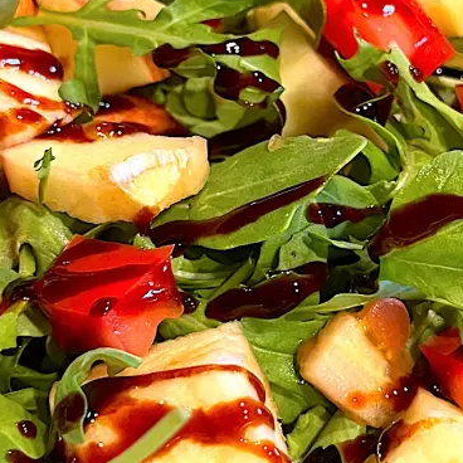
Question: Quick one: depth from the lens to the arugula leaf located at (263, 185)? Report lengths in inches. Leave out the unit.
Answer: 11.0

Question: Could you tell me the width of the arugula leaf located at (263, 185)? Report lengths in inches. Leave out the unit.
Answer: 0.6

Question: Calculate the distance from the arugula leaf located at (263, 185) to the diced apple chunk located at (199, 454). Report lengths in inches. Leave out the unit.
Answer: 1.9

